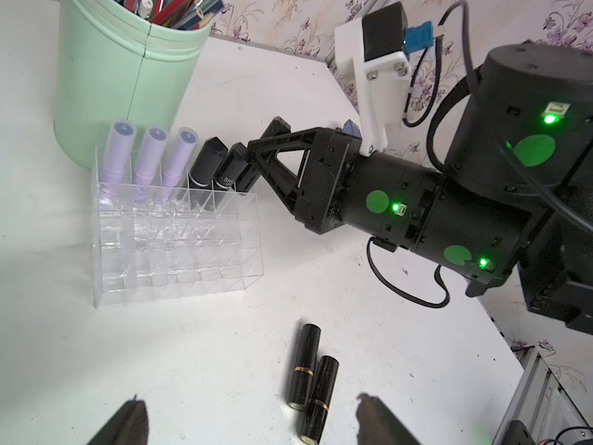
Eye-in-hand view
- required gripper move to reach the green pencil cup @ (123, 82) (mm; positive means right and down and forward): (-93, -79, 182)
